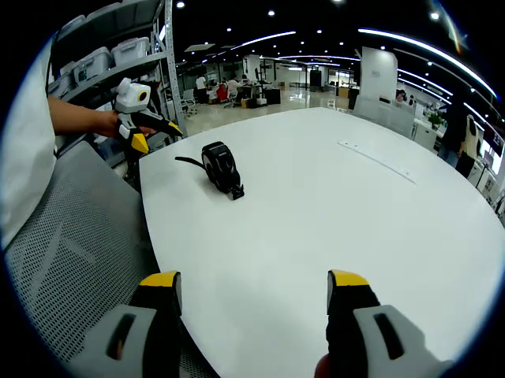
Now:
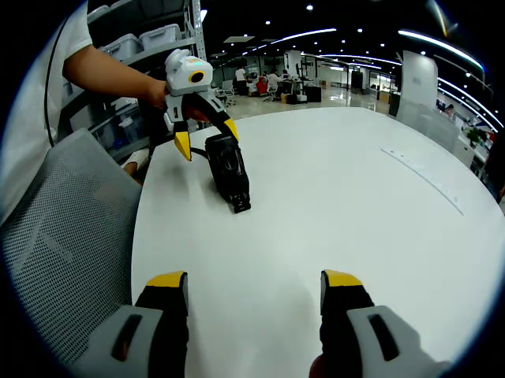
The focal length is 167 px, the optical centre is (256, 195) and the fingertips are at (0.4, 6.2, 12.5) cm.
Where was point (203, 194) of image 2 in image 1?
[203, 190]
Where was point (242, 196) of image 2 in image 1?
[236, 187]
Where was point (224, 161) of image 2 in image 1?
[223, 162]
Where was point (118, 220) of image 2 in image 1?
[128, 222]
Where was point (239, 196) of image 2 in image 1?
[234, 187]
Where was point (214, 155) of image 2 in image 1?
[213, 158]
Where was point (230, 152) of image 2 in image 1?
[227, 156]
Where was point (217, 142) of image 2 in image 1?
[212, 150]
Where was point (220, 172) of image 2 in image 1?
[219, 170]
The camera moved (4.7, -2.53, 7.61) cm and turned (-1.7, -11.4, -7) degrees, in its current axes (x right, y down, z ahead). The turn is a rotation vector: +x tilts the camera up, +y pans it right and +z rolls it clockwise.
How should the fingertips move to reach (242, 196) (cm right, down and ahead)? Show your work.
Same point in image 1: (236, 187)
Lens distortion: small
With the camera's turn undone = (236, 187) rotated by (1.7, 11.4, 7) degrees = (271, 182)
Shift in x = 271 - 242 = 29 px
Pixels from centre = 271 - 256 = 15 px
Depth = (focal length * move right - pixels from centre * move ahead) / shift = (167 * 4.7 - 15 * 7.61) / 29 = (784.9 - 114.15) / 29 = 670.75 / 29 = 23.1 cm
Right of the camera = (x - centre x) * depth / focal length = (242 - 256) * 23.1 / 167 = -1.9 cm
Down from the camera = (y - centre y) * depth / focal length = (196 - 195) * 23.1 / 167 = 0.1 cm
Offset = (right, down, depth) - fingertips = (-1.9, 0.1, 23.1) - (0.4, 6.2, 12.5) = (-2.3, -6.1, 10.6) cm
Between the fingers? no
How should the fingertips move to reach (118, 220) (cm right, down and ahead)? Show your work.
Same point in image 1: (128, 222)
Lens distortion: too large to triangulate
Depth by eye ~ 21.0 cm
Right of the camera ~ -23.3 cm
Down from the camera ~ 4.2 cm
Offset = (right, down, depth) - fingertips = (-23.3, 4.2, 21.0) - (0.4, 6.2, 12.5) = (-23.7, -2.0, 8.5) cm
Between the fingers? no
